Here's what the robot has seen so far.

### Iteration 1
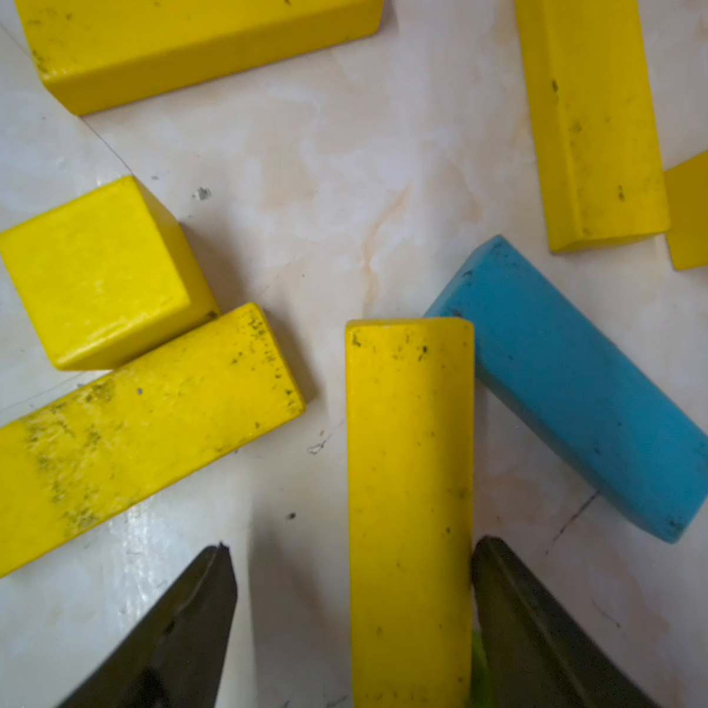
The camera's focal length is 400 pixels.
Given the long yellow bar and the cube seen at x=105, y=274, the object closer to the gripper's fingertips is the cube.

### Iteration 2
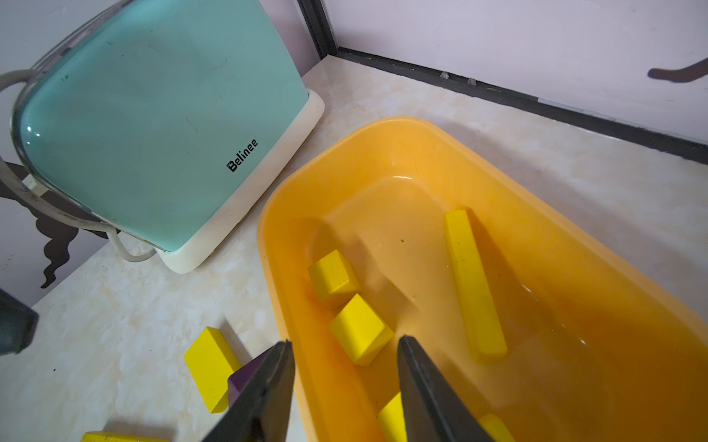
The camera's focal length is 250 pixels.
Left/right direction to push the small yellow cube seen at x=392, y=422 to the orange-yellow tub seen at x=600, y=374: right.
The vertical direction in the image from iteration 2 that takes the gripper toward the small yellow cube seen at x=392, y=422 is down.
